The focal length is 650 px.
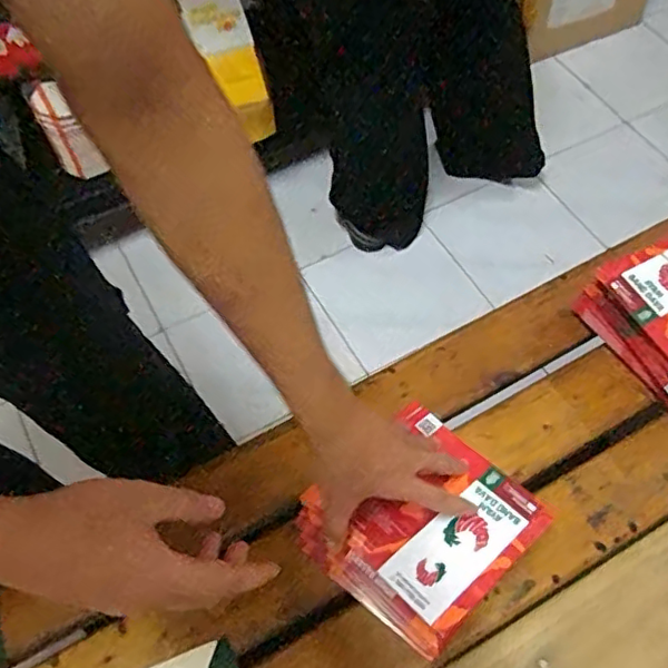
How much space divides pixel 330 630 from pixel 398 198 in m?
1.037

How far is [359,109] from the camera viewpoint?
1.401m

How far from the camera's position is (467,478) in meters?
0.601

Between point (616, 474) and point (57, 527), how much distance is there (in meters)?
0.525

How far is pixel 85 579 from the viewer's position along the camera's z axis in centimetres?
36.5

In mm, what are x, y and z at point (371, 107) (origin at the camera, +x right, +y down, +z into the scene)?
(83, -456, 1396)

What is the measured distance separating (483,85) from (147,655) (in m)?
1.298

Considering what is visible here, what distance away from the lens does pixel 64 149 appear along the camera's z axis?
137.0cm

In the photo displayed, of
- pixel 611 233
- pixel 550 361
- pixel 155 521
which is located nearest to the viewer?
pixel 155 521

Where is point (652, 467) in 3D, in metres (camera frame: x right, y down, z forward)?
(0.336, 0.140, 0.638)

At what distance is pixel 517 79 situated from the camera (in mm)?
1425

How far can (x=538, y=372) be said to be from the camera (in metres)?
0.716

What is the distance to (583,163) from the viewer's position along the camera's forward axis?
5.114 ft

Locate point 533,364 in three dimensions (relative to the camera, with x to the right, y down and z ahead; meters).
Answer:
(0.229, 0.036, 0.722)

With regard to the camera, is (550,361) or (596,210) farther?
(596,210)

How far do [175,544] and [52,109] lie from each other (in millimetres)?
1131

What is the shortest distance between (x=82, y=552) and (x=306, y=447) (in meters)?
0.349

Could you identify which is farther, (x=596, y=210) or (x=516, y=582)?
(x=596, y=210)

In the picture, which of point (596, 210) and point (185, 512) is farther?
point (596, 210)

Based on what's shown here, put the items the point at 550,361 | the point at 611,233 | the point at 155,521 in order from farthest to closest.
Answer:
the point at 611,233
the point at 550,361
the point at 155,521

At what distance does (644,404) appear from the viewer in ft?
2.225

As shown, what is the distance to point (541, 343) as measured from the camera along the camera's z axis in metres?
0.733
